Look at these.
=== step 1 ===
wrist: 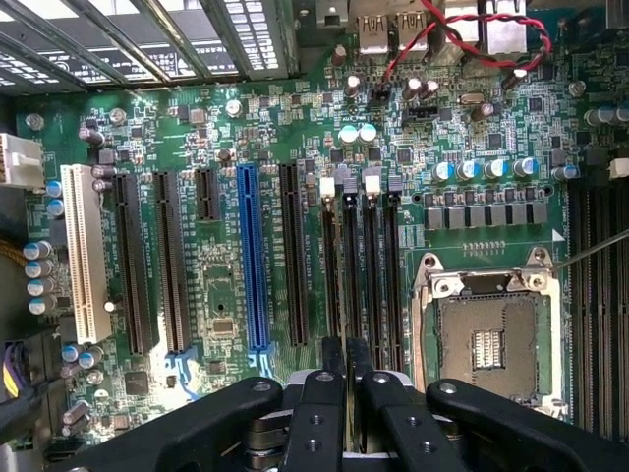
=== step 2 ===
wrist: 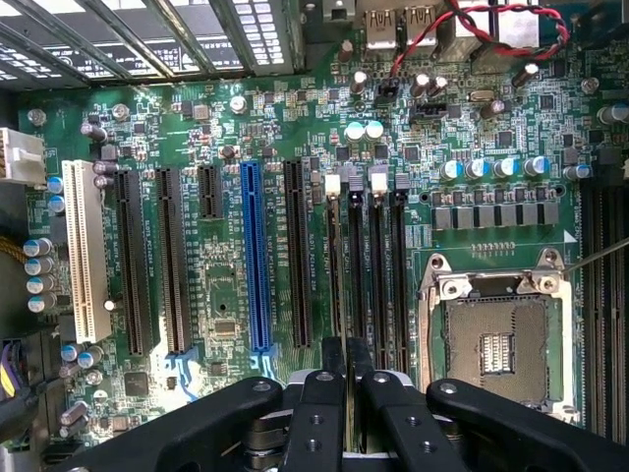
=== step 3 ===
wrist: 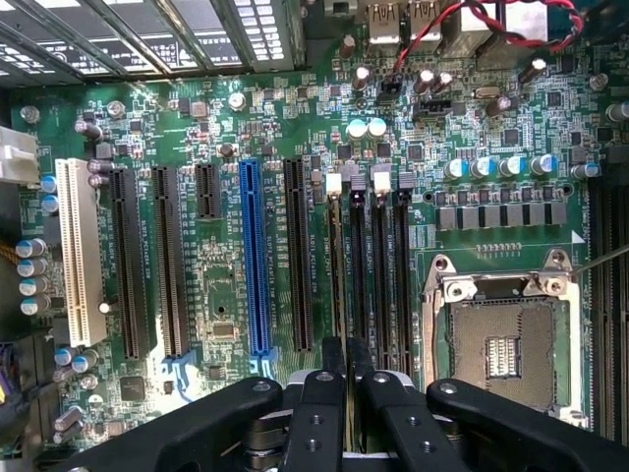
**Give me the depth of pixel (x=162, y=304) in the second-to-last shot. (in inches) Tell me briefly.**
About 7.7 inches from the camera.

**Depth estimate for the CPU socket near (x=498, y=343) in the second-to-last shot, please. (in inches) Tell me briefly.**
The camera is 7.6 inches from the CPU socket near (x=498, y=343) in the second-to-last shot.

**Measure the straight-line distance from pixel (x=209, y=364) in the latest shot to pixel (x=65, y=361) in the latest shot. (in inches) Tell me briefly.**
approx 2.7 inches

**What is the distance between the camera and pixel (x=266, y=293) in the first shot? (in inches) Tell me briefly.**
Approximately 7.8 inches.

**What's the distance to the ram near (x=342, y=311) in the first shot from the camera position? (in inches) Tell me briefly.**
The camera is 7.6 inches from the ram near (x=342, y=311) in the first shot.

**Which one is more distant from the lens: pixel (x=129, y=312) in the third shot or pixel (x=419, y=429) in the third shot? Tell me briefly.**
Pixel (x=129, y=312) in the third shot is the farther one.

